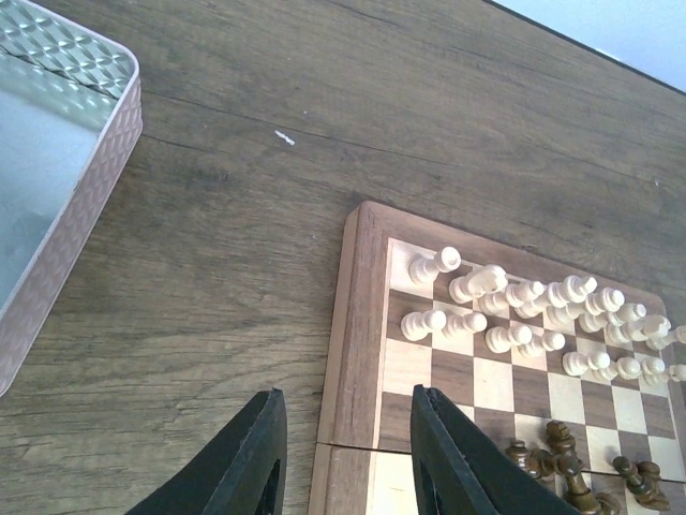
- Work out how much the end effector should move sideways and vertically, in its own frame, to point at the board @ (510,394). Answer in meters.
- The gripper should go 0.101 meters right and 0.113 meters down.
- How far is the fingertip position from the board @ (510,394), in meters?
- The gap is 0.200 meters.
